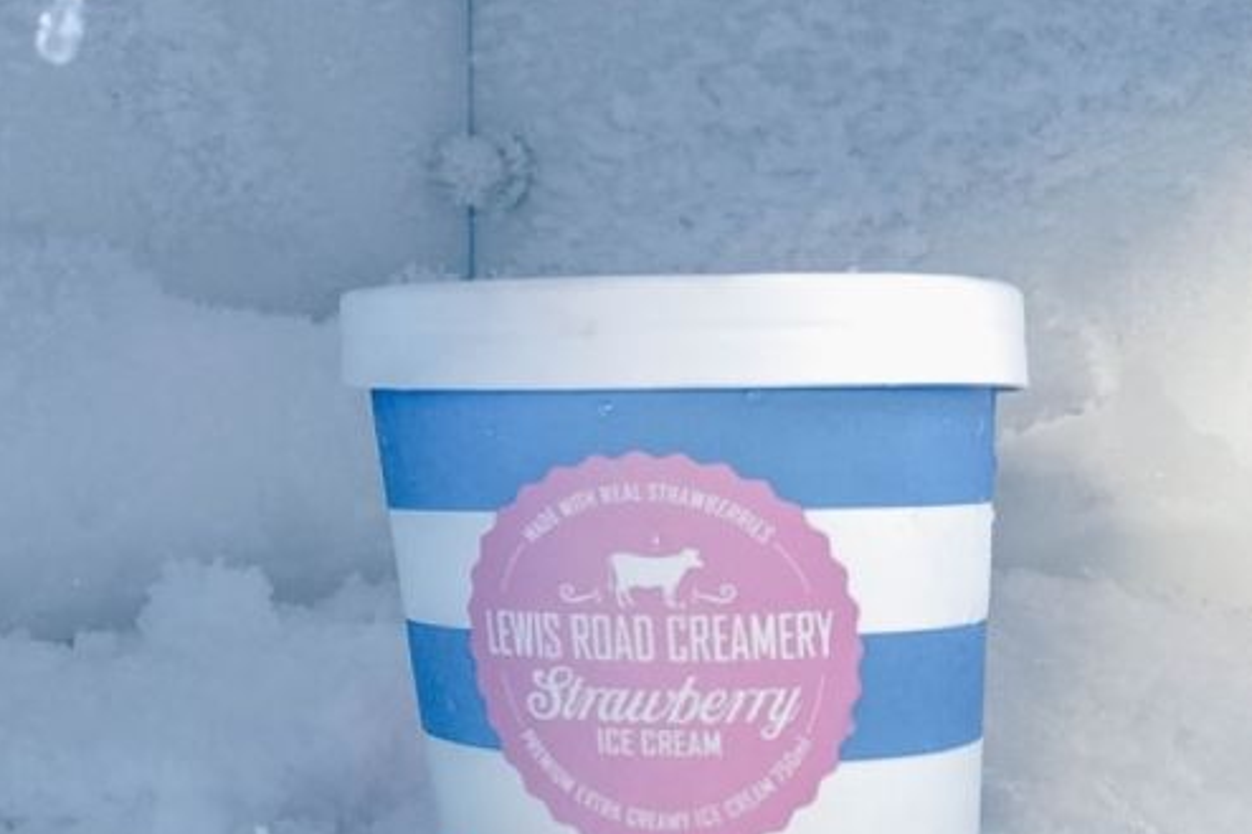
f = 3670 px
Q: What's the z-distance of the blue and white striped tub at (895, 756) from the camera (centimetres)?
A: The camera sees the blue and white striped tub at (895, 756) at a depth of 60.7 cm.
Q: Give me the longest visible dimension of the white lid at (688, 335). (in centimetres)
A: Judging from the image, the white lid at (688, 335) is about 11.0 cm long.
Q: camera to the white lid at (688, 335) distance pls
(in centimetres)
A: The z-distance from the camera to the white lid at (688, 335) is 59.7 cm.
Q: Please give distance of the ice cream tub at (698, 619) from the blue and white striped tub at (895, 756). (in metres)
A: Going straight from the ice cream tub at (698, 619) to the blue and white striped tub at (895, 756) covers 0.042 m.
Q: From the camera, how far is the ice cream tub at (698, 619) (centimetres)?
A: From the viewpoint of this photo, the ice cream tub at (698, 619) is 59.8 cm away.
